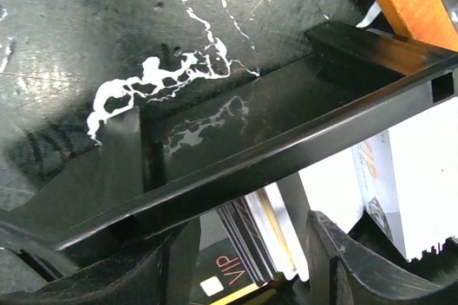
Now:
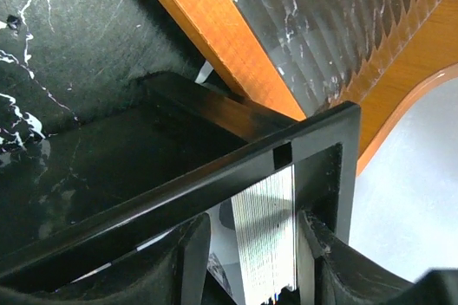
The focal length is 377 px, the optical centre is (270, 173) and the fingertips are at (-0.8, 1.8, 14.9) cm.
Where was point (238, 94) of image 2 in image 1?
[403, 35]
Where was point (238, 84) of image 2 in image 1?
[403, 22]
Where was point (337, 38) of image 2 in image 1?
out of view
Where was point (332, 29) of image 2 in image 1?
out of view
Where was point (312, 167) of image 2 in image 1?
out of view
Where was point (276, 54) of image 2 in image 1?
out of view
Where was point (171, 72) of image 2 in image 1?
[335, 20]
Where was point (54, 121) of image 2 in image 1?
[235, 48]
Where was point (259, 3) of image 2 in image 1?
out of view
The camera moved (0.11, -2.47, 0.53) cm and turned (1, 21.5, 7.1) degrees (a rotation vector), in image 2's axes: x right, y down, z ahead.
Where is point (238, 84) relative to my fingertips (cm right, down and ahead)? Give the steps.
Same point in image 1: (403, 22)
Lens distortion: small
With the camera's turn undone = (403, 22) rotated by (-1, -21.5, -7.1) degrees = (238, 31)
Shift in y = 31 - 84 = -53 px
Pixels from centre = 31 - 173 = -142 px
Depth = (focal length × move down - pixels from centre × move ahead) / shift = (377 × (-2.47) - (-142) × 0.53) / (-53) = (-931.19 - (-75.26)) / (-53) = -855.93 / (-53) = 16.1 cm
Right of the camera = (x - centre x) × depth / focal length = (238 - 270) × 16.1 / 377 = -1.4 cm
Down from the camera = (y - centre y) × depth / focal length = (84 - 173) × 16.1 / 377 = -3.8 cm
From the fingertips = (right, down, depth) - fingertips = (-1.4, -3.8, 16.1) - (-0.8, 1.8, 14.9) = (-0.6, -5.6, 1.2) cm
Would closing now pinch that exact spot? no
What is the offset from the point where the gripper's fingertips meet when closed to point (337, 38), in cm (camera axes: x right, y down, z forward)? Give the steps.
Same point in image 1: out of view, so can't triangulate
Depth ≈ 20.8 cm
Right of the camera = (x - centre x) × depth / focal length = (337 - 270) × 20.8 / 377 = 3.7 cm
Down from the camera = (y - centre y) × depth / focal length = (38 - 173) × 20.8 / 377 = -7.4 cm
From the fingertips = (right, down, depth) - fingertips = (3.7, -7.4, 20.8) - (-0.8, 1.8, 14.9) = (4.5, -9.2, 5.9) cm
Would closing now pinch that exact spot? no
